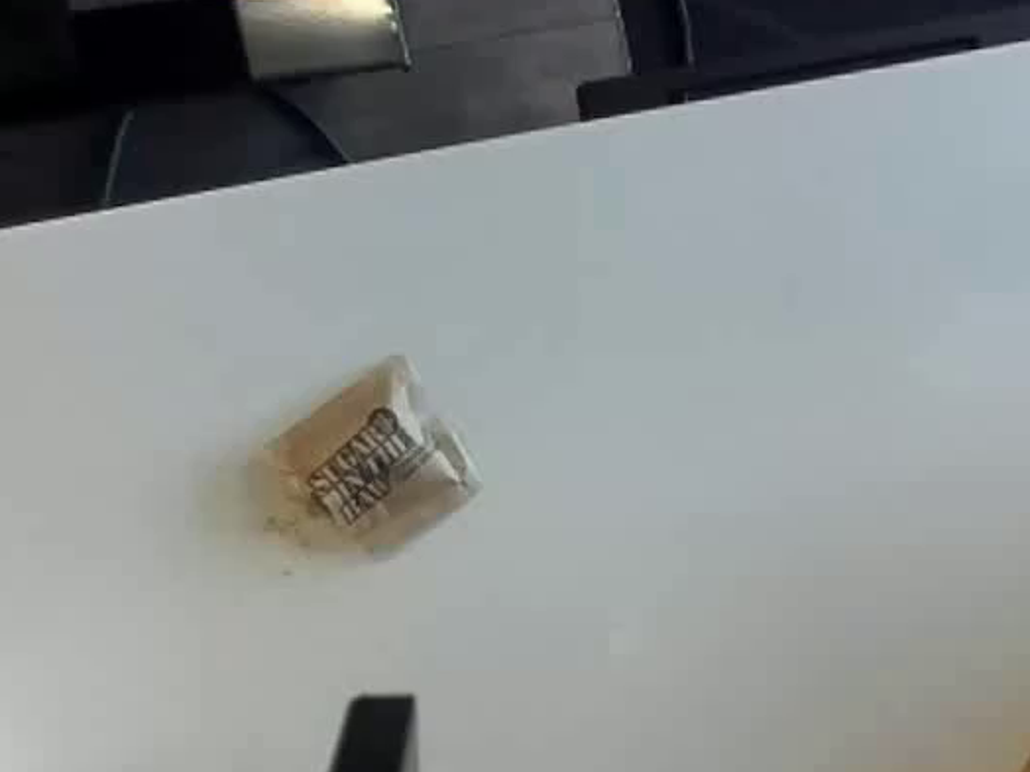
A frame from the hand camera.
Q: How wide is the brown pack near [368, 466], for grasping purposes (millimeters)? Use a full sentence.
A: A gripper closing on the brown pack near [368, 466] needs an opening of about 62 mm.
Q: Find the distance between the brown pack near [368, 466] and the white counter near [848, 344]. Use millimeters. Use a full sentence.
A: The vector from the brown pack near [368, 466] to the white counter near [848, 344] has a length of 171 mm.
Q: What's the distance to the white counter near [848, 344] from the camera position (millimeters)? Use a full sentence.
A: The range from the camera to the white counter near [848, 344] is 494 mm.
Q: What's the camera's distance to the brown pack near [368, 466] (millimeters)? Use a full sentence.
A: Along the camera's viewing axis, the brown pack near [368, 466] is 447 mm out.
